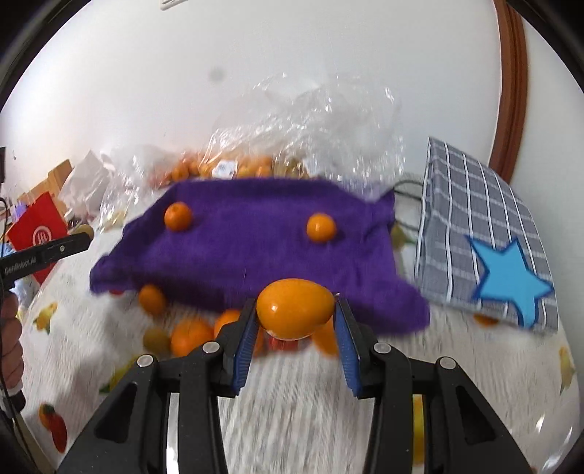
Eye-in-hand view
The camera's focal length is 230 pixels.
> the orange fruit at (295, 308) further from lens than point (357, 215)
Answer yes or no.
no
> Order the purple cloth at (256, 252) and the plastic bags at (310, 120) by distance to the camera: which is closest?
the purple cloth
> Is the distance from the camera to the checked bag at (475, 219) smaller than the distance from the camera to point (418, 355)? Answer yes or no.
no
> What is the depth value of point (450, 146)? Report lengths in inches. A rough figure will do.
13 inches
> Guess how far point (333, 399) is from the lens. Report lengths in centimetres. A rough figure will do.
14 centimetres
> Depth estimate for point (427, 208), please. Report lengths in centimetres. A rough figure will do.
27 centimetres
